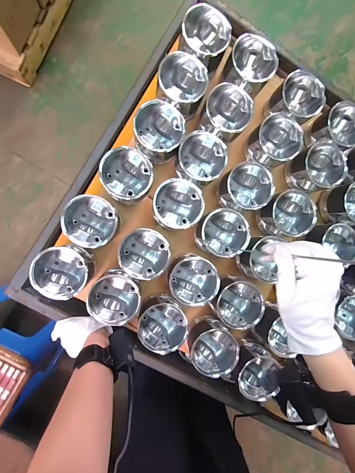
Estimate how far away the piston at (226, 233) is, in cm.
48.6
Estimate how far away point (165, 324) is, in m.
0.443
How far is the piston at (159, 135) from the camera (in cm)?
47.3
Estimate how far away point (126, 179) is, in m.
0.426
